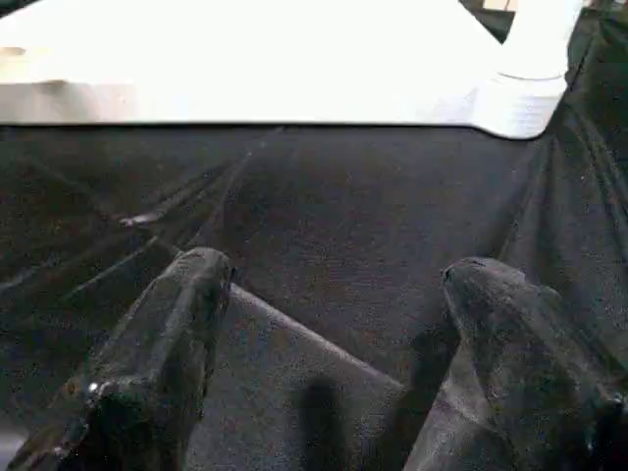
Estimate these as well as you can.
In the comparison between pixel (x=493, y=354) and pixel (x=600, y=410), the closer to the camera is pixel (x=600, y=410).
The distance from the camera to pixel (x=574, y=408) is 6.5 cm.
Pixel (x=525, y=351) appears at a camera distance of 7.6 cm.
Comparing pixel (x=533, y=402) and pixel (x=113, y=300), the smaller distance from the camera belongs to pixel (x=533, y=402).
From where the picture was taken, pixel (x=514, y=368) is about 7.9 cm away.
